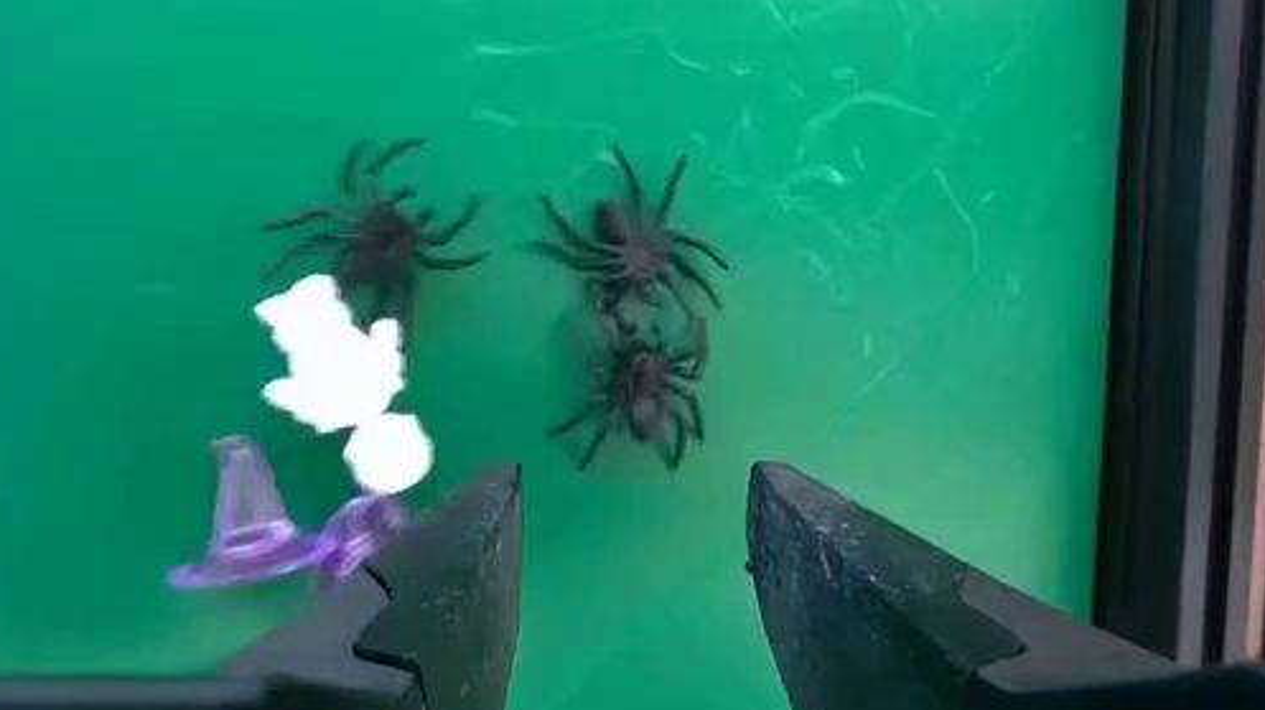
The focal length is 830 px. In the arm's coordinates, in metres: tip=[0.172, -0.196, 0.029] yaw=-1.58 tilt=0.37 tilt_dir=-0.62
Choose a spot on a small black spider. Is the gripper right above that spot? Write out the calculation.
Small black spider: at (642, 400)
Where the gripper would land: (591, 462)
Gap right in the image ≈ 0.009 m
Gap up in the image ≈ 0.011 m
Image right, in the arm's axes = (cos(yaw), sin(yaw)) = (cos(-1.58), sin(-1.58)) = (-0.009, -1.000)
Image up, in the arm's axes = (-sin(yaw), cos(yaw)) = (1.000, -0.009)
Move = gap right × image right + gap up × image up = 0.009 × (-0.009, -1.000) + 0.011 × (1.000, -0.009) = (0.011, -0.009) m
New position = tip + move = (0.172, -0.196) + (0.011, -0.009) = (0.183, -0.205) m
Length of the move = √(0.011² + (-0.009)²) = 0.014 m
Lined up (within 0.02 m)? 0.014 < 0.02, so yes
